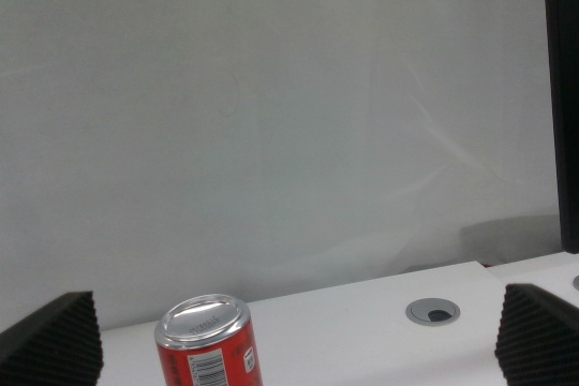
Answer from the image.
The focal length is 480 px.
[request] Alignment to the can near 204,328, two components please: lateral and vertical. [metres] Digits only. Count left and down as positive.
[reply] 0.051, 0.094
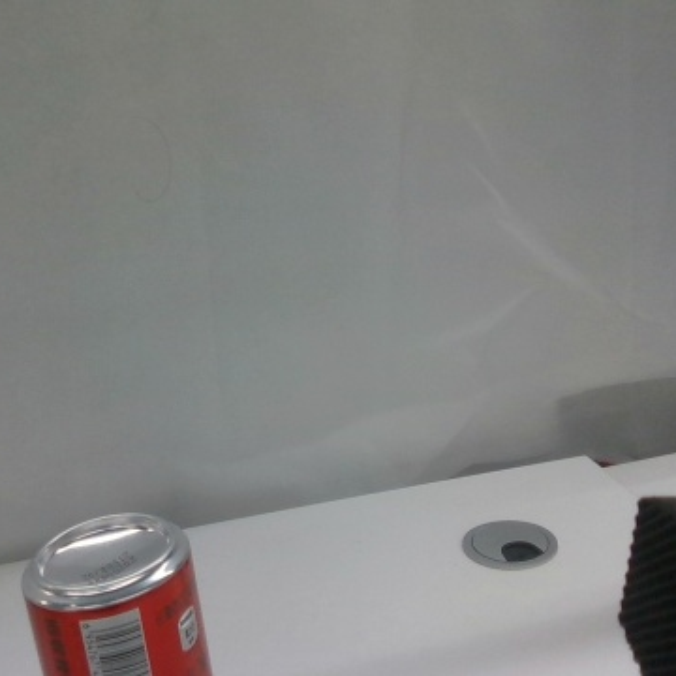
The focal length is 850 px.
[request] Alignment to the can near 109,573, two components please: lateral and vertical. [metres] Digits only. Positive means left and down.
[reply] 0.051, 0.093
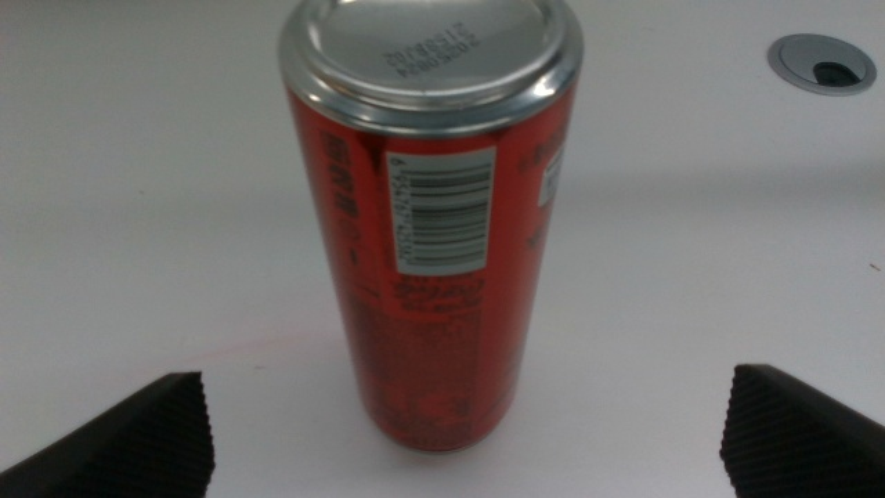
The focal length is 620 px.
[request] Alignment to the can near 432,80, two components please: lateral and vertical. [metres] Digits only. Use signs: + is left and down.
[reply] 0.008, -0.062
